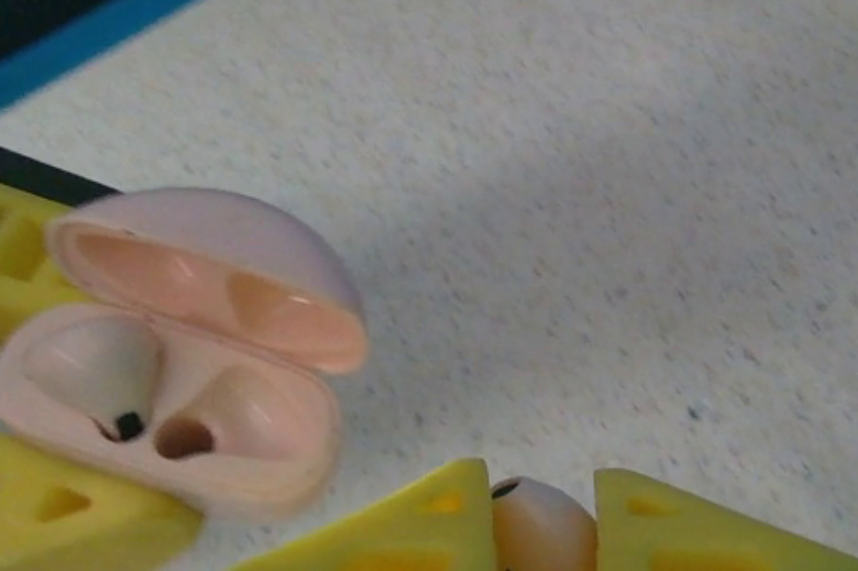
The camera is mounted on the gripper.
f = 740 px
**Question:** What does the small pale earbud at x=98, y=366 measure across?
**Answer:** The real-world width of the small pale earbud at x=98, y=366 is close to 1.6 cm.

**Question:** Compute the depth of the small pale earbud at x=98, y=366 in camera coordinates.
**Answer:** The distance from the camera to the small pale earbud at x=98, y=366 is 9.9 cm.

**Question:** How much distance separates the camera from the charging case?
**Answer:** From the lens, the charging case is about 10.7 cm away.

